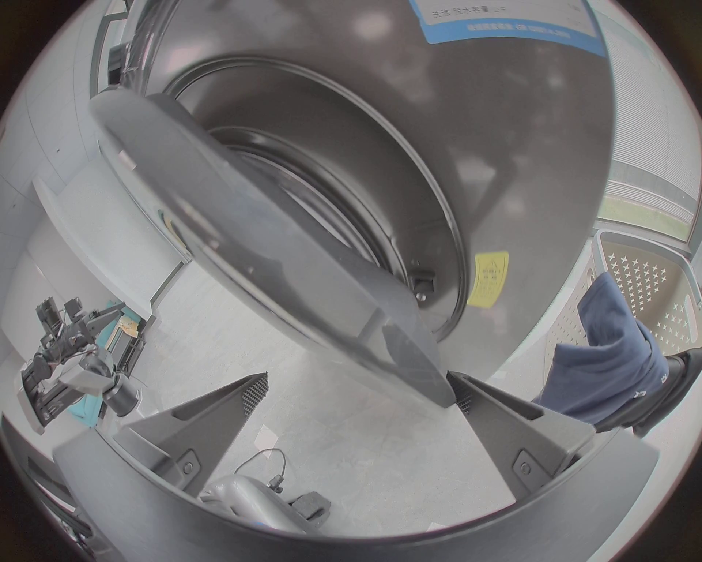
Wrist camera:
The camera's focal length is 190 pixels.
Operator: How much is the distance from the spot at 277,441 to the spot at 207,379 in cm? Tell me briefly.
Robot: Close to 61.3 cm.
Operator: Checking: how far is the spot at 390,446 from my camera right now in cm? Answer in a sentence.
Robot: It's about 40.3 cm away.
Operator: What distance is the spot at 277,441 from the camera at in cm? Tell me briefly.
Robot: Roughly 50.2 cm.
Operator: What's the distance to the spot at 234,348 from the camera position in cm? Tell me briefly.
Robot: Roughly 87.7 cm from the viewpoint.
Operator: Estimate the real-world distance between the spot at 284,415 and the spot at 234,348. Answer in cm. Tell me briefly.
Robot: Best guess: 50.7 cm.
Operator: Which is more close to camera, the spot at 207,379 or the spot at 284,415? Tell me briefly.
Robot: Looks like the spot at 284,415.
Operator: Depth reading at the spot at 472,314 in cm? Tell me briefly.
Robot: About 14.3 cm from the camera.
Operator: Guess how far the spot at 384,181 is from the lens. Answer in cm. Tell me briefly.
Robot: Looks like 9.1 cm.
